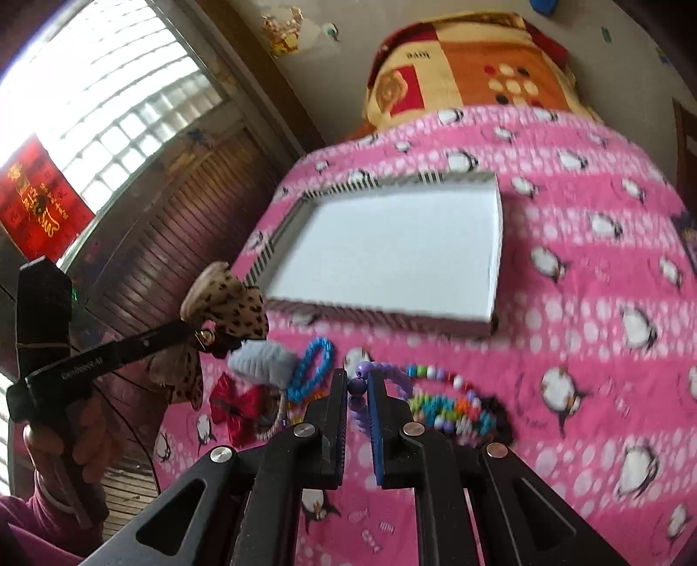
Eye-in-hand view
camera-nearest of point [327, 239] and point [308, 162] = Point [327, 239].
range to point [158, 359] = 16.9cm.
spatial distance point [306, 455] to point [231, 291] = 15.5cm.
point [255, 418] camera range = 25.5cm.
